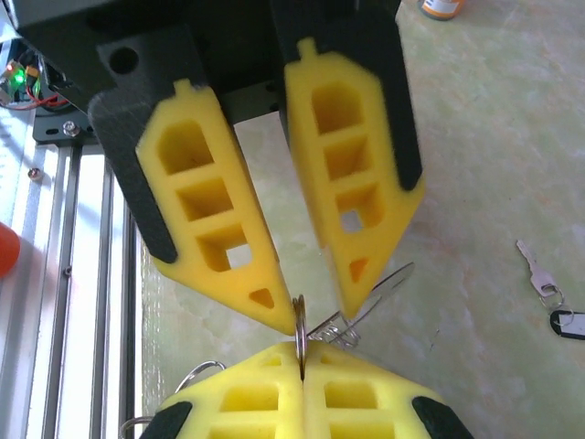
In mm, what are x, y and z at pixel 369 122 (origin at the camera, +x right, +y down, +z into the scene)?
(17, -22, 80)

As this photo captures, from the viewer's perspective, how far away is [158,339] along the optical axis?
10.39 inches

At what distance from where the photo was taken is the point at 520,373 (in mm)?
274

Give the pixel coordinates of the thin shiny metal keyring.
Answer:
[300,321]

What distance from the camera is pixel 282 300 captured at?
3.36 inches

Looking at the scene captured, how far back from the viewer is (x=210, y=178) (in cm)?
7.9

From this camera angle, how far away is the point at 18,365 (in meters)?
0.250

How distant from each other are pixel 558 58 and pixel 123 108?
538 millimetres

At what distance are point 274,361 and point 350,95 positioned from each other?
0.206ft

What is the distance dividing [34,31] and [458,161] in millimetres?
357

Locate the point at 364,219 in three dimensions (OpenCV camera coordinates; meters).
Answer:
(0.018, 0.000, 0.095)

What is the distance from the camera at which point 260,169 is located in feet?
1.088

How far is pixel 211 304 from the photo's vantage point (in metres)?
0.278

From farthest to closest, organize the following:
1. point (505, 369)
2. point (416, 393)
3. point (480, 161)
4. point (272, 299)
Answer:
point (480, 161), point (505, 369), point (272, 299), point (416, 393)

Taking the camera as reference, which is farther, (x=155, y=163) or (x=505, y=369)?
(x=505, y=369)

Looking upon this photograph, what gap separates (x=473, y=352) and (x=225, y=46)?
0.287 metres

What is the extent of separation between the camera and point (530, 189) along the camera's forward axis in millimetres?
347

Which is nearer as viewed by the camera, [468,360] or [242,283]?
[242,283]
